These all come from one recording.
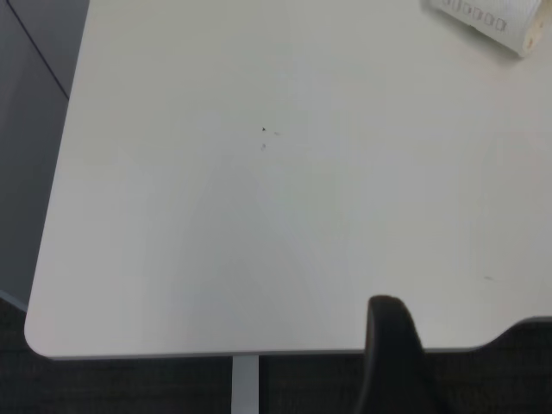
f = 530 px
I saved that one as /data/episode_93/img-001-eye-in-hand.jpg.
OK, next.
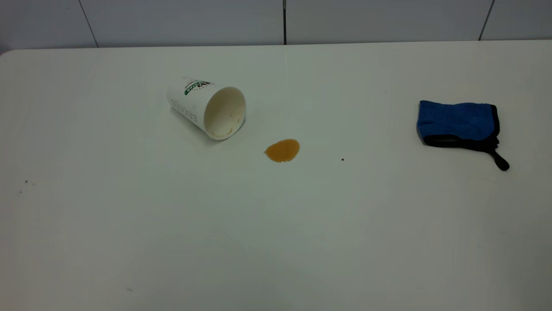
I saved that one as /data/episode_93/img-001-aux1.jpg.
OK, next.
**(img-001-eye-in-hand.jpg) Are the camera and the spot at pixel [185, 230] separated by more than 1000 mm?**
No

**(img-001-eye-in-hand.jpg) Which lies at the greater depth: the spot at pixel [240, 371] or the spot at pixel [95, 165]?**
The spot at pixel [240, 371]

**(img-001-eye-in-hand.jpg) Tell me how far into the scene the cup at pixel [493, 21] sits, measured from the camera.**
Around 569 mm

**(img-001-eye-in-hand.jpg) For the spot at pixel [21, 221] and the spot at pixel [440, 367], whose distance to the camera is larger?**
The spot at pixel [440, 367]

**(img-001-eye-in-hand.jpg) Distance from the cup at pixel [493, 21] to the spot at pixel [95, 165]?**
Around 449 mm

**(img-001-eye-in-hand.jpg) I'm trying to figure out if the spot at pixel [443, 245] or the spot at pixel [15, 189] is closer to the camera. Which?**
The spot at pixel [443, 245]

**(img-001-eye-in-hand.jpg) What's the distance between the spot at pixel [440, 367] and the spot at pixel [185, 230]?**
Around 928 mm

